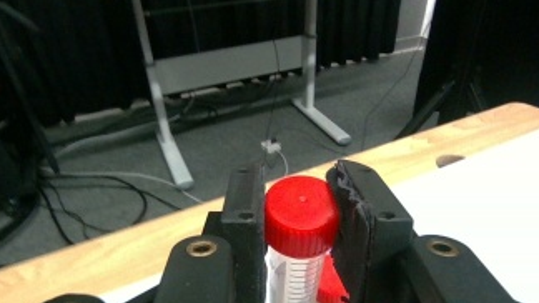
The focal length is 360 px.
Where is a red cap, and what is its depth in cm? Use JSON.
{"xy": [301, 220], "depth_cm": 8.0}
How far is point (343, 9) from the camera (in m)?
2.162
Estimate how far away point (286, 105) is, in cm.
198.7
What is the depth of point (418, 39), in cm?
262.7
